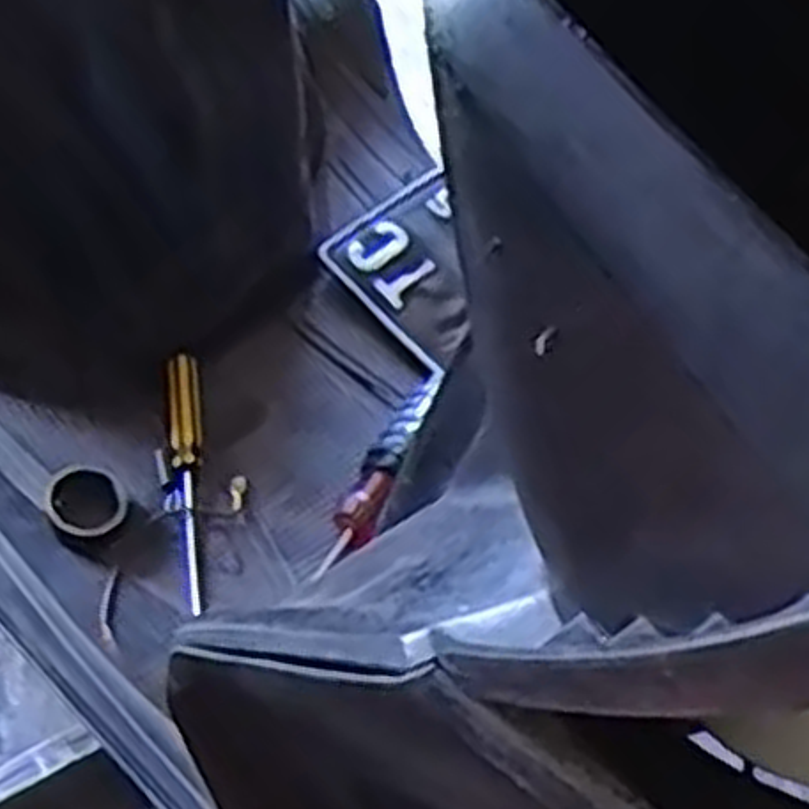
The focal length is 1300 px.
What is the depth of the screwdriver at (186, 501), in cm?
64.9
